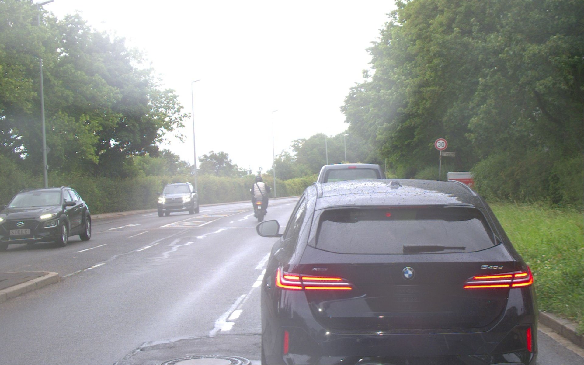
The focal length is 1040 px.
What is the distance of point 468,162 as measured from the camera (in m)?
54.7

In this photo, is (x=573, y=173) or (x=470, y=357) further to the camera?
(x=573, y=173)

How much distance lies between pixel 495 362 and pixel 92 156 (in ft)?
204

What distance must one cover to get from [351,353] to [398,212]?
2.84 feet

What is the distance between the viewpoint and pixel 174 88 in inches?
2830

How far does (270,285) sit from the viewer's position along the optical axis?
616cm

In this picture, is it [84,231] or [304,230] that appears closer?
[304,230]

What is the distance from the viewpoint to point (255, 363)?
6167mm

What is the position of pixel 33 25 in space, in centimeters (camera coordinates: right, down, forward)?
(-1081, -645, 4400)

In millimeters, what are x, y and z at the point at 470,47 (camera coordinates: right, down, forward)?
(5190, -3752, 29952)

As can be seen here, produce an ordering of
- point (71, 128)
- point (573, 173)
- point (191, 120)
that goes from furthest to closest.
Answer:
point (191, 120) > point (71, 128) > point (573, 173)

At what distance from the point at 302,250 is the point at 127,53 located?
6200cm

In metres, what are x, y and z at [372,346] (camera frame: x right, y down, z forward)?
(0.49, 0.98, 6.16)

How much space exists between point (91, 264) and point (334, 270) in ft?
45.6

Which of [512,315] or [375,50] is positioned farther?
[375,50]

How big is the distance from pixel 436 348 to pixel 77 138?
2104 inches

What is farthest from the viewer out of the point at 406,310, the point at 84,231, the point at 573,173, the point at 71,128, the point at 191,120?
the point at 191,120

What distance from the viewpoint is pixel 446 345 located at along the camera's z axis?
609cm

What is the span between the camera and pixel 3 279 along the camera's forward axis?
49.3 ft

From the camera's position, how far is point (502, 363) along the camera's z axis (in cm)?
605

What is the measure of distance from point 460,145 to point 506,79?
80.0ft

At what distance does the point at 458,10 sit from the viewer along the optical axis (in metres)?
31.9

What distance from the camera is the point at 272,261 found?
20.2 ft
